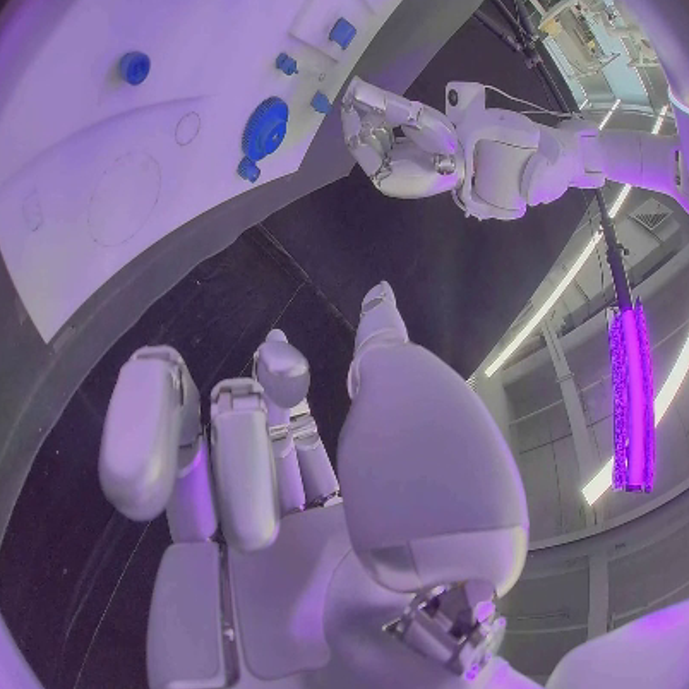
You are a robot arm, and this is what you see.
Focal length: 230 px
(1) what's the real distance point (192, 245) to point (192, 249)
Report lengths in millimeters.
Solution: 5 mm.
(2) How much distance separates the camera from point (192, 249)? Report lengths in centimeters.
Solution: 25.4 cm.
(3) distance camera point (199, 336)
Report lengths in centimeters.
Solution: 76.5 cm.
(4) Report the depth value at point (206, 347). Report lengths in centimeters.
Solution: 77.1 cm.
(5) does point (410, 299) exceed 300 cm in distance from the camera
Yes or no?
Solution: No.
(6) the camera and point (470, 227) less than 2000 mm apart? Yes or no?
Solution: Yes.
